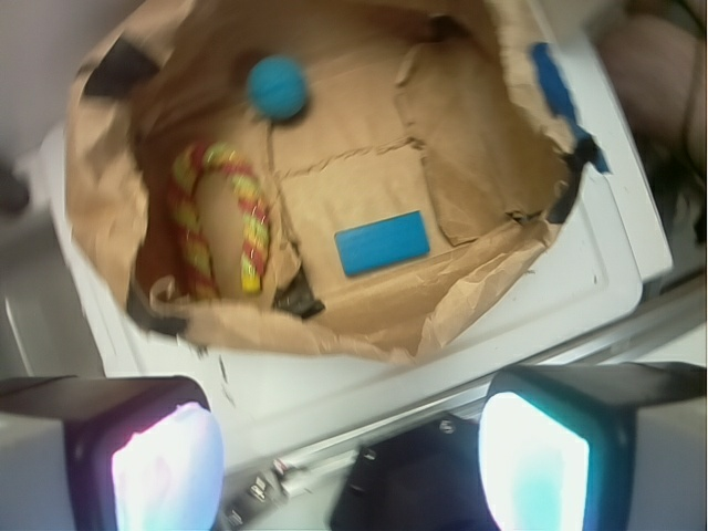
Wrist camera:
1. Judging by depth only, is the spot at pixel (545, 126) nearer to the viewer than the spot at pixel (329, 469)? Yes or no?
Yes
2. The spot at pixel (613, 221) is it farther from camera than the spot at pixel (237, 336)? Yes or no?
Yes
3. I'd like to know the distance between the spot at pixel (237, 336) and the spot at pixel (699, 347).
368 millimeters
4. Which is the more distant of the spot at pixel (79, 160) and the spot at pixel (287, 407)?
The spot at pixel (287, 407)
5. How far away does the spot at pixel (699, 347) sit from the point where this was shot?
272 millimeters
